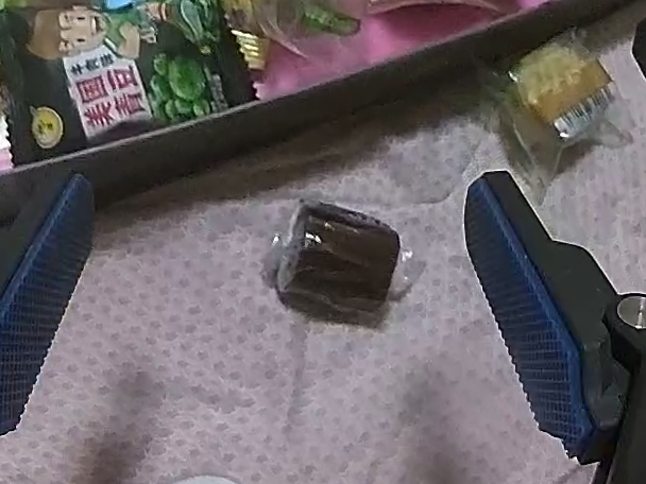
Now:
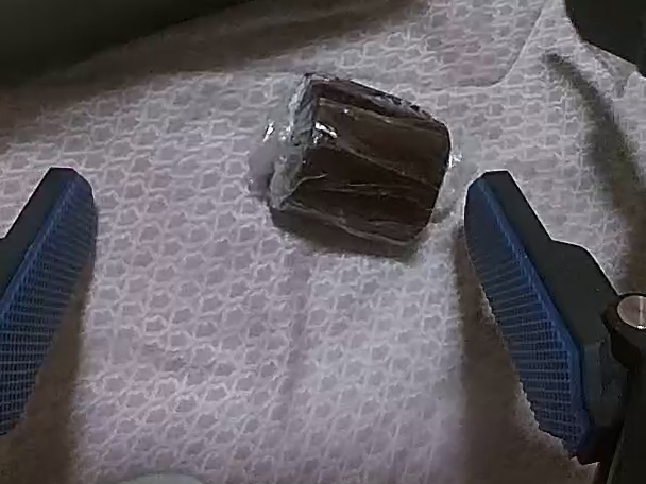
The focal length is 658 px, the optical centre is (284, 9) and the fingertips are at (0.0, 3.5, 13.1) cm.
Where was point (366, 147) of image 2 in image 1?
[342, 249]
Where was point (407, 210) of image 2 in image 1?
[371, 291]
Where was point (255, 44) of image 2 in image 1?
[264, 179]
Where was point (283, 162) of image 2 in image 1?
[285, 260]
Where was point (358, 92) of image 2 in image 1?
[336, 212]
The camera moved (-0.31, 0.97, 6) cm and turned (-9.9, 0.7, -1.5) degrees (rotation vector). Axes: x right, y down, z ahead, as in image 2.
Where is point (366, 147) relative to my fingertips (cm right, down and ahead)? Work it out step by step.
Match in image 1: (342, 249)
Lens distortion: small
Corrected for the turn = (342, 249) rotated by (9.9, -0.7, 1.5) degrees = (327, 128)
Shift in x = 327 - 366 = -39 px
Pixels from centre = 327 - 284 = 43 px
Depth = (focal length · move right - pixels from centre · move ahead) / shift = (658 · (-0.31) - 43 · 6) / (-39) = (-203.98 - 258) / (-39) = -461.98 / (-39) = 11.8 cm
Right of the camera = (x - centre x) · depth / focal length = (366 - 284) · 11.8 / 658 = 1.5 cm
Down from the camera = (y - centre y) · depth / focal length = (147 - 9) · 11.8 / 658 = 2.5 cm
From the fingertips = (right, down, depth) - fingertips = (1.5, 2.5, 11.8) - (0.0, 3.5, 13.1) = (1.5, -1.0, -1.3) cm
Between the fingers? maybe
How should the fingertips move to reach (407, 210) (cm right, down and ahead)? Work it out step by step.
Match in image 1: (371, 291)
Lens distortion: large, but it mostly cancels out here
Corrected for the turn = (371, 291) rotated by (9.9, -0.7, 1.5) degrees = (353, 166)
Shift in x = 353 - 407 = -54 px
Pixels from centre = 353 - 284 = 69 px
Depth = (focal length · move right - pixels from centre · move ahead) / shift = (658 · (-0.31) - 69 · 6) / (-54) = (-203.98 - 414) / (-54) = -617.98 / (-54) = 11.4 cm
Right of the camera ≈ 2.2 cm
Down from the camera ≈ 3.7 cm
From the fingertips = (right, down, depth) - fingertips = (2.2, 3.7, 11.4) - (0.0, 3.5, 13.1) = (2.2, 0.2, -1.7) cm
Between the fingers? maybe
